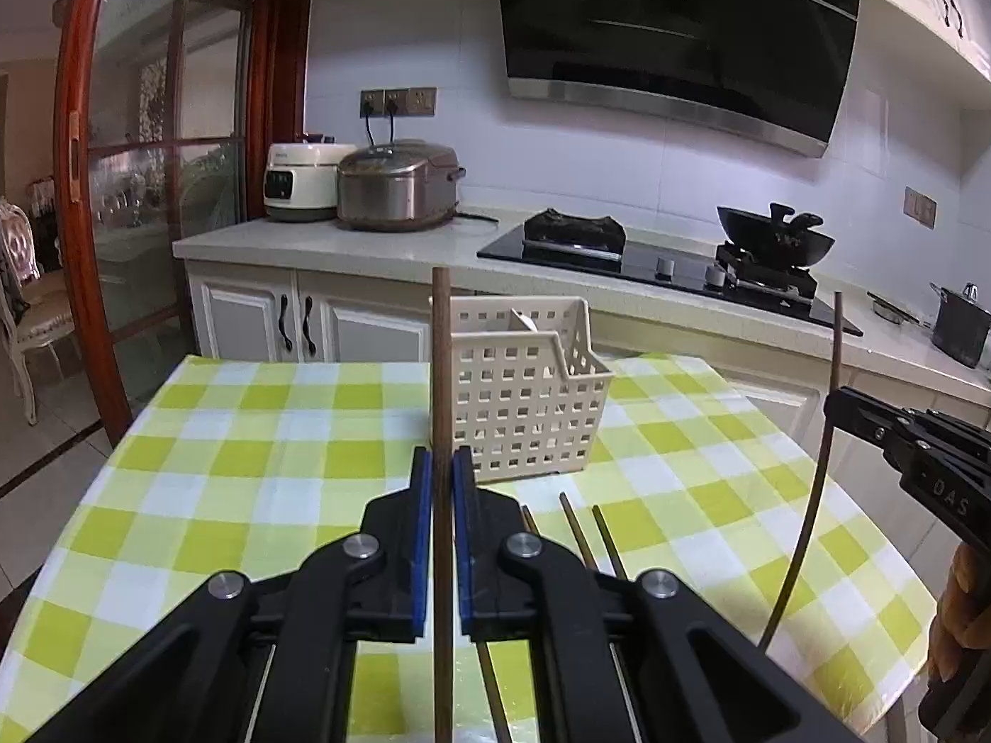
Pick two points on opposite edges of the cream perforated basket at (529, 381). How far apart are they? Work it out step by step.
True size ≈ 16.2 cm
Opposite edges: (531, 297), (534, 475)
Size in pixels = √((534 - 531)² + (475 - 297)²) = 178 px
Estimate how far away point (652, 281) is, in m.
0.69
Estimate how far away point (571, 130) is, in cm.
107.4
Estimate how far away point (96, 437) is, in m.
1.45
